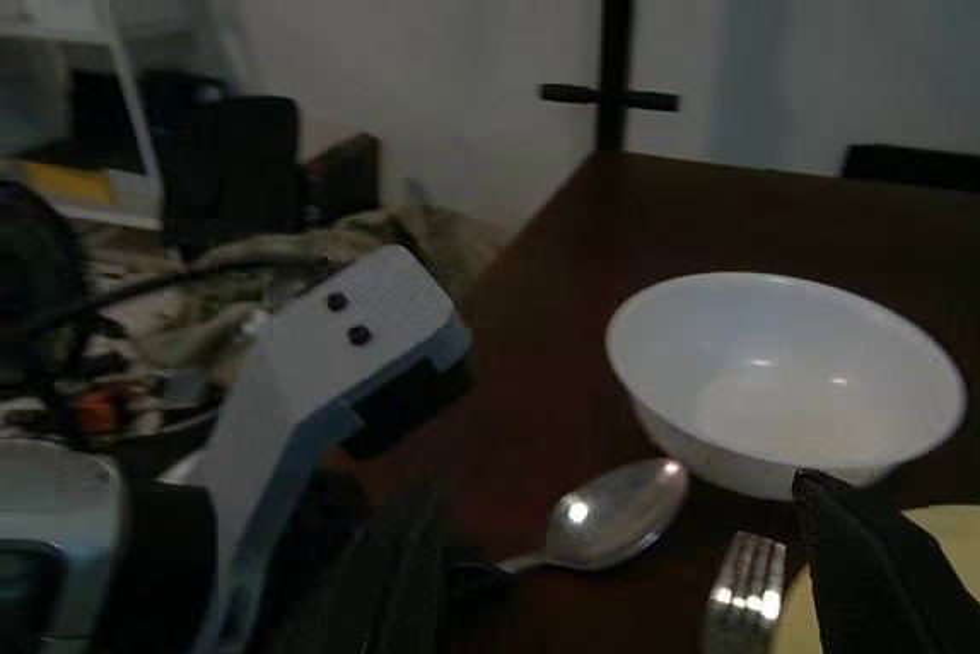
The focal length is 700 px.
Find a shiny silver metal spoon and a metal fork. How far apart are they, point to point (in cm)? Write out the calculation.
Shiny silver metal spoon: at (617, 516), depth ~ 27.7 cm
Metal fork: at (745, 596), depth ~ 25.5 cm
Gap in the image plane ~ 5.1 cm
Depth gap = 27.7 - 25.5 = 2.2 cm
Total distance = sqrt(gap in the image plane**2 + depth gap**2) = sqrt(5.1**2 + 2.2**2) = 5.6 cm
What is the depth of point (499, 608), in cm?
25.7
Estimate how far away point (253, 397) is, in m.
0.19
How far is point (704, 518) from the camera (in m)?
0.29
